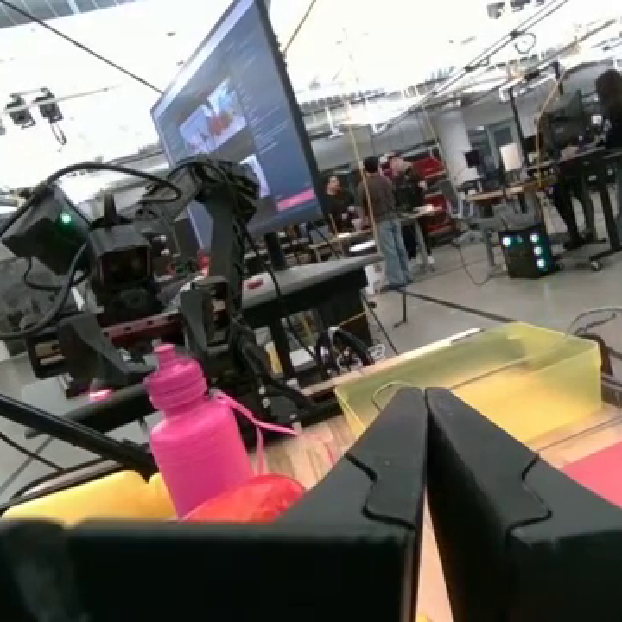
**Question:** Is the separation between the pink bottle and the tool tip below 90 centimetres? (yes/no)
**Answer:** yes

